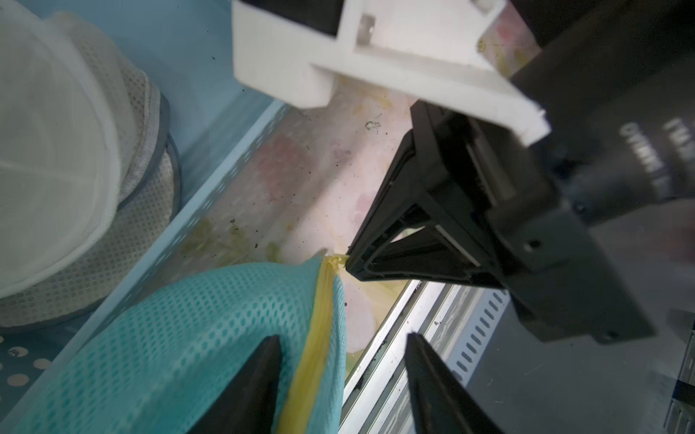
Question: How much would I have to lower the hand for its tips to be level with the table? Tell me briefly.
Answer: To bring its tips level with the table, the hand must descend 14.4 cm.

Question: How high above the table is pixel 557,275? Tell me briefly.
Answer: Pixel 557,275 is 19.6 cm above the table.

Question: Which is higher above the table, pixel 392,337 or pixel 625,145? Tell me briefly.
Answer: The one that's higher is pixel 625,145.

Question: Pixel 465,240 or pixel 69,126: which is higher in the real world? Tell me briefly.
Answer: The one that's higher is pixel 465,240.

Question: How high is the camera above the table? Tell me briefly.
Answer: The lens's height over the table is 23.7 cm.

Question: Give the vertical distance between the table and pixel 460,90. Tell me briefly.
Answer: Pixel 460,90 is 18.9 cm above the table.

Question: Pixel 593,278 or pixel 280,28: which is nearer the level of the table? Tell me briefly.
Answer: Of pixel 593,278 and pixel 280,28, pixel 280,28 is lower.

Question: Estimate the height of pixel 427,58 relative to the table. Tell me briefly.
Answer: Measured up from the table, pixel 427,58 is at 18.1 cm.

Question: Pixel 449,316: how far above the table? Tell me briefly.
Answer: Relative to the table, the height of pixel 449,316 is 0.0 cm.

